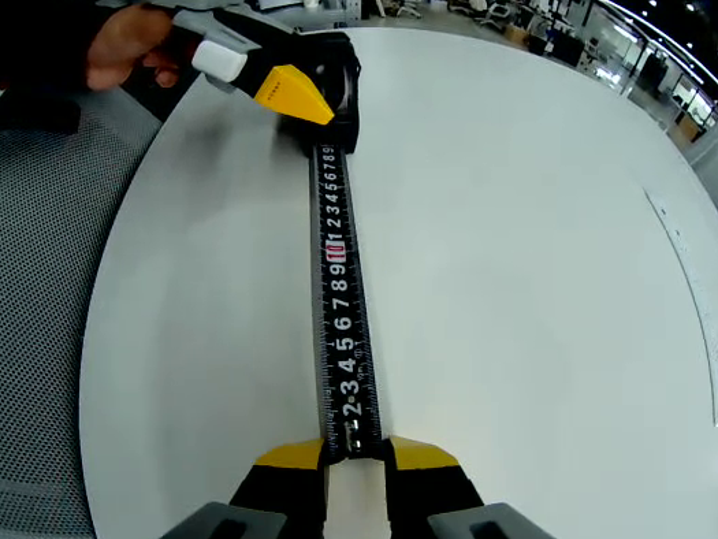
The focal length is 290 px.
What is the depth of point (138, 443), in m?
0.125
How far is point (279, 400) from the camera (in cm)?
13.6
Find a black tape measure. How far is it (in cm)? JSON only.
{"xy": [348, 387], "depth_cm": 12.4}
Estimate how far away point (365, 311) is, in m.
0.140
